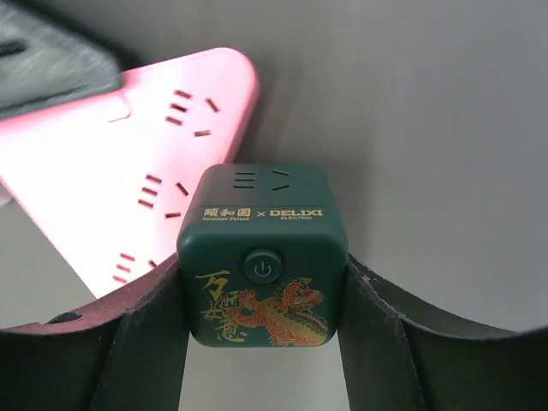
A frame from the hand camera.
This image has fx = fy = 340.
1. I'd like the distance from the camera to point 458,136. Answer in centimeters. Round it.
17
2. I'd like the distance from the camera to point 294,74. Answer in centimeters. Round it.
18
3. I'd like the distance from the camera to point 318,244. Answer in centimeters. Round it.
11
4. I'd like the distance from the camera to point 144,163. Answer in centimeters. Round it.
16
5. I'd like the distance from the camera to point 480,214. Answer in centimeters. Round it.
17
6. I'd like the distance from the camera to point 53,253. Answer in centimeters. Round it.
21
